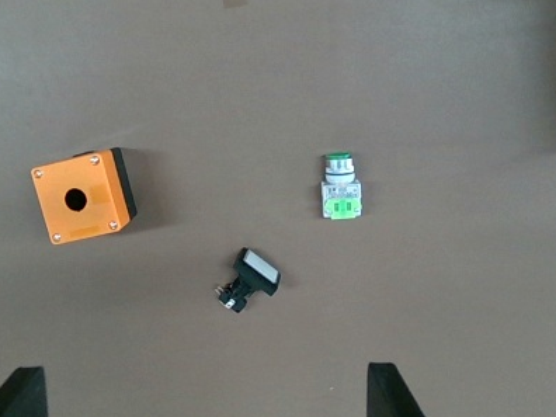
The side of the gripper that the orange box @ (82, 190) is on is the left.
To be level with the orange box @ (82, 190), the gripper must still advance 13.8 in.
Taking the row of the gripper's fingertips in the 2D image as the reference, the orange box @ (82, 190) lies above it.
